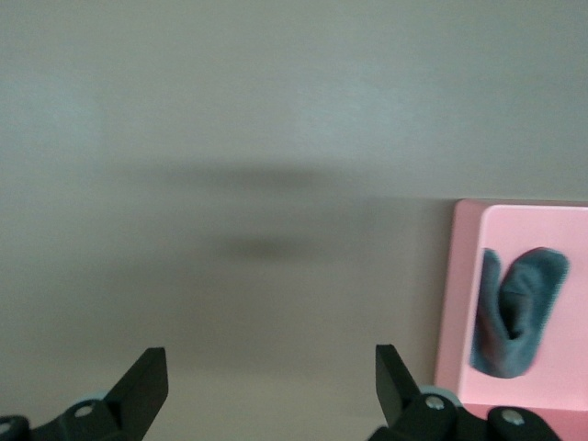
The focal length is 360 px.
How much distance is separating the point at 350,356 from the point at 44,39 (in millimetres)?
588

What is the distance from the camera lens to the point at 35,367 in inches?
21.78

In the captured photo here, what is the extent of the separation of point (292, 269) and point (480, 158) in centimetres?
28.1

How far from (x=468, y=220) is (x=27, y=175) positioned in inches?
22.87

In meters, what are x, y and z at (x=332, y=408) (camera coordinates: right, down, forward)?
(0.054, 0.281, 0.532)

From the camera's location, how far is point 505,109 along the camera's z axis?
16.88 inches

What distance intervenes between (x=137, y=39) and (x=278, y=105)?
19.5 centimetres

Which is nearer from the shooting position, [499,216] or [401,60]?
[401,60]

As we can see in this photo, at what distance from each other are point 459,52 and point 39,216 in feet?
1.958

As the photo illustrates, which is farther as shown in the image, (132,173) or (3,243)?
(3,243)

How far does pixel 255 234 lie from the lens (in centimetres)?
48.4

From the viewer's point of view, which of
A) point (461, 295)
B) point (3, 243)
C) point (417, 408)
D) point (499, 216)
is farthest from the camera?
point (3, 243)

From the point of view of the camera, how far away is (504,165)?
443mm

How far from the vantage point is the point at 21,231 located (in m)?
0.507

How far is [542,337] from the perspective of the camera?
0.491 meters

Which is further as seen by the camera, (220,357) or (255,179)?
(220,357)

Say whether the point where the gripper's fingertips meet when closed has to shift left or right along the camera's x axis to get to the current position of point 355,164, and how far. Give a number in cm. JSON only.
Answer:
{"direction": "right", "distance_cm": 8.6}

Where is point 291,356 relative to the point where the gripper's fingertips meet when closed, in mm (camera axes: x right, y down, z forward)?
(4, 136, 354)

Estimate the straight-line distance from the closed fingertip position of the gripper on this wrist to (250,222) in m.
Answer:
0.327

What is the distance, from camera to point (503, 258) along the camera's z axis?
469 millimetres

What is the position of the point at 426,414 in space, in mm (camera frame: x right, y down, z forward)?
(37, 54, 99)

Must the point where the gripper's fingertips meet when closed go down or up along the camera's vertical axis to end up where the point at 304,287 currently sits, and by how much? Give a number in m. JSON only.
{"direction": "down", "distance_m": 0.031}

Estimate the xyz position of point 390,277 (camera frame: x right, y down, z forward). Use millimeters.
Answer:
(128, 75, 484)

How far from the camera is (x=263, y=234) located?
1.585ft

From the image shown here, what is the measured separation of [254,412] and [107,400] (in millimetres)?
489

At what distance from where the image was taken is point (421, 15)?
41.4 centimetres

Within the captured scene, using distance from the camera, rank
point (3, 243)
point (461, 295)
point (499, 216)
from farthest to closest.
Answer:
point (3, 243)
point (499, 216)
point (461, 295)
